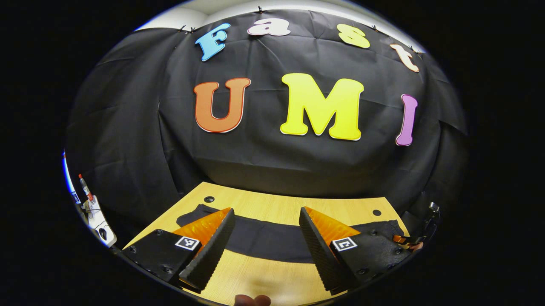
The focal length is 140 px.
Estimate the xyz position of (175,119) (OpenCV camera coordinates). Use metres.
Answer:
(-0.516, -0.219, 0.578)

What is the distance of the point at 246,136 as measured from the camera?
0.571m

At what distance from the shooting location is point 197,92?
551 millimetres

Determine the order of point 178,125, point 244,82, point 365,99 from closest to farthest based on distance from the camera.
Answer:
point 365,99 < point 244,82 < point 178,125

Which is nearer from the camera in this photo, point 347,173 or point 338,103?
point 338,103

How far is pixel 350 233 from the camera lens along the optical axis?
77 mm

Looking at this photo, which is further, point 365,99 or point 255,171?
point 255,171

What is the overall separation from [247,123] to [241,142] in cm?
10.1

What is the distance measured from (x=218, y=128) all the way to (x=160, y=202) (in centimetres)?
67.9

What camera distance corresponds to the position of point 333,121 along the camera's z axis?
473mm

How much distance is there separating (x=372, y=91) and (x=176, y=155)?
1.080m

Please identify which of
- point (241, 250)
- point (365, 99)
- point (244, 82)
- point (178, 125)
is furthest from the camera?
point (178, 125)

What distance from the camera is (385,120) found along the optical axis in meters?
0.419

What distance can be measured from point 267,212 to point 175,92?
32.84 inches

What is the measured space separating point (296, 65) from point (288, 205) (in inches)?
26.94

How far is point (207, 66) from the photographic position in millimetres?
508

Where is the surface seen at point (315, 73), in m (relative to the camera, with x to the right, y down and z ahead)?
(0.173, -0.364, 0.423)

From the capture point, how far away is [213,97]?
547mm

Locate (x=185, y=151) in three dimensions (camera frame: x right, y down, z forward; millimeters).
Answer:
(-472, -27, 645)

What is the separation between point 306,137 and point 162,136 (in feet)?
2.564

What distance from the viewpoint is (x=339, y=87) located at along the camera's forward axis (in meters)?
0.422

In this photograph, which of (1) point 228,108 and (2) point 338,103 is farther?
(1) point 228,108

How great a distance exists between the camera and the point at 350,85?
40.9cm
